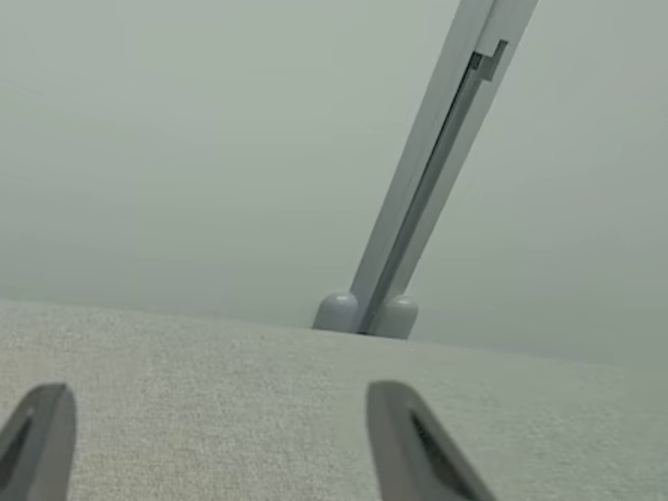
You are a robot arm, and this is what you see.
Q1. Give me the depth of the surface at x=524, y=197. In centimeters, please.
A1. 76.5 cm

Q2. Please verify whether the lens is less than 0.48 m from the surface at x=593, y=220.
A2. no

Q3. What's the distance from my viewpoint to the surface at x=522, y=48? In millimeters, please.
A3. 689 mm

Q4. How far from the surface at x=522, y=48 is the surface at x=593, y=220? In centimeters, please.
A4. 20.5 cm

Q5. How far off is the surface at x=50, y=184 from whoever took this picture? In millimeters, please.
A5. 616 mm

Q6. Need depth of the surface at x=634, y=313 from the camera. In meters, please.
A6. 0.872 m

